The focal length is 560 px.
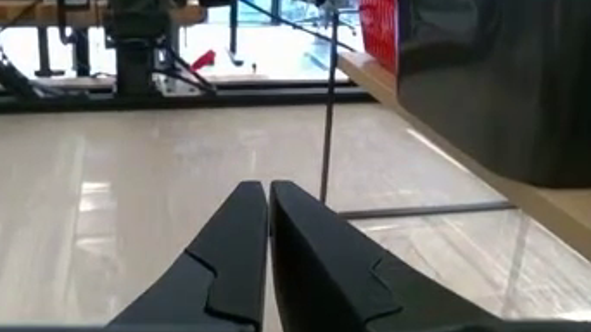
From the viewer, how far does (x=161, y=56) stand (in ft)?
2.419

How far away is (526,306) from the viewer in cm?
42.2

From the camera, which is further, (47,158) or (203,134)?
(203,134)

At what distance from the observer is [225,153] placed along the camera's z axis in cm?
62.4

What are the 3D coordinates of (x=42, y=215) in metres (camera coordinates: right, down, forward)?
(-0.221, 0.043, 0.472)

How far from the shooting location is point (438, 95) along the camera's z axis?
30.8 cm

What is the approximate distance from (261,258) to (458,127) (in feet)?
0.777

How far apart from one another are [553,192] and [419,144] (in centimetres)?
44.3

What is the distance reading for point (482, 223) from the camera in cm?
52.5

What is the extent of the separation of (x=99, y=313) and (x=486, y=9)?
11.55 inches

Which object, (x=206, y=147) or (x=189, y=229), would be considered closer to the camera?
(x=189, y=229)

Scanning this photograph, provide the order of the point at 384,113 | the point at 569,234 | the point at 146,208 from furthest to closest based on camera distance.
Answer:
the point at 384,113 > the point at 146,208 > the point at 569,234

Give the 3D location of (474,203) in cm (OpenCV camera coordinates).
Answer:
(16.3, 3.3, 54.8)

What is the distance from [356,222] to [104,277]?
0.727 feet

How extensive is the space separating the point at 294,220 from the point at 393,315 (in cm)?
2.9

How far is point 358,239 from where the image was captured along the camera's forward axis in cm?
8.3

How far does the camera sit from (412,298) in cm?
6.8

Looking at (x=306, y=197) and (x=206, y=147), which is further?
(x=206, y=147)

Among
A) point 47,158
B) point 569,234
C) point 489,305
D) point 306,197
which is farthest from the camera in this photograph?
point 47,158

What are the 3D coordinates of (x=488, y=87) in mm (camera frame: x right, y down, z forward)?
(88, -37, 271)

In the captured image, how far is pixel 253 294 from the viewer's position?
0.218ft

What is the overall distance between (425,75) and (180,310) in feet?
0.902

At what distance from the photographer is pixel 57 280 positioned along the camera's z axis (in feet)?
1.291
